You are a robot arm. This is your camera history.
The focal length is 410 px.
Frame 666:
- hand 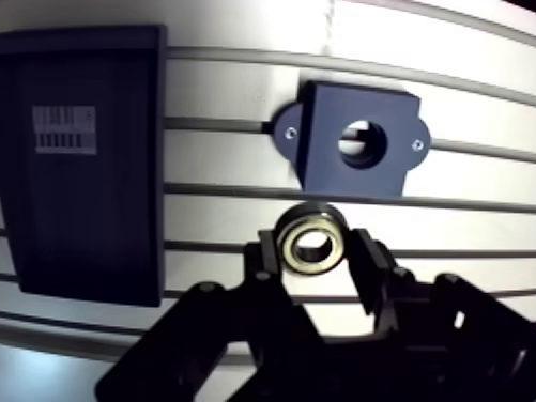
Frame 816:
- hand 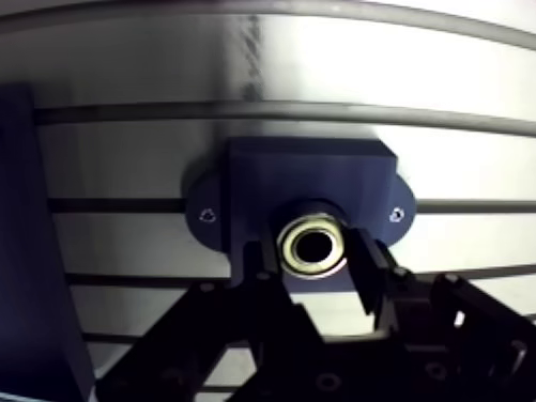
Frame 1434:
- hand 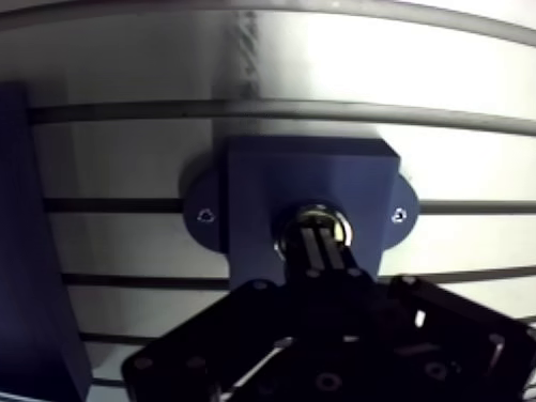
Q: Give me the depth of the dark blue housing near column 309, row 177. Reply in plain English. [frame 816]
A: It's roughly 0.177 m from the lens.
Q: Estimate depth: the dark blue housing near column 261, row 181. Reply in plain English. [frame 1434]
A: 0.172 m or so.
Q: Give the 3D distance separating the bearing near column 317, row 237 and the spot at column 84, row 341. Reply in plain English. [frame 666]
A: Roughly 0.297 m.
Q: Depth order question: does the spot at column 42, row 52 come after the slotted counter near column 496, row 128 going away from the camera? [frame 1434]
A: No.
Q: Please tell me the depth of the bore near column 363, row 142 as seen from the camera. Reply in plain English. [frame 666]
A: About 0.294 m from the camera.
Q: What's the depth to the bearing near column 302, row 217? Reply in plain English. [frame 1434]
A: Around 0.174 m.
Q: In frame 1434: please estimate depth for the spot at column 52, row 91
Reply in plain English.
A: I'd say 0.170 m.
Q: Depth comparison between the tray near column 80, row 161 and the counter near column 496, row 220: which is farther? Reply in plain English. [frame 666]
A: The counter is farther.
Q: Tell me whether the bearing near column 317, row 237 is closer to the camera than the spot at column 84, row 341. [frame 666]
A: Yes.
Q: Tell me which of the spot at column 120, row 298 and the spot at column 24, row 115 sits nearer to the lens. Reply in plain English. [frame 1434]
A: The spot at column 24, row 115 sits closer.
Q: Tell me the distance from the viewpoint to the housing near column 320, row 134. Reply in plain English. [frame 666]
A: Roughly 0.264 m from the viewpoint.
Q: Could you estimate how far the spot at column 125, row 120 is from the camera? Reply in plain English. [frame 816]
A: 0.185 m from the camera.
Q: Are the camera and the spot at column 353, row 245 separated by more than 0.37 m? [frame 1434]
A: No.
